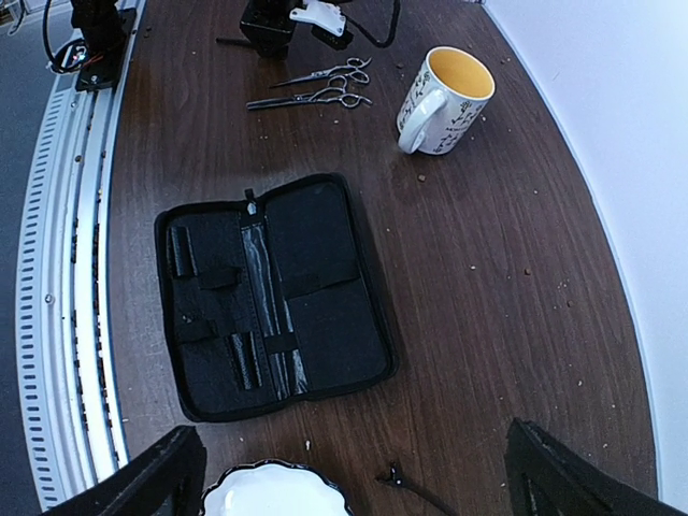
(1) In a list sorted by increasing x-coordinate, would an object exactly at the image centre come after or before the mug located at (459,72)?
Solution: before
(2) Would shoving the mug leftward bring it closer to the middle of the picture?
Solution: yes
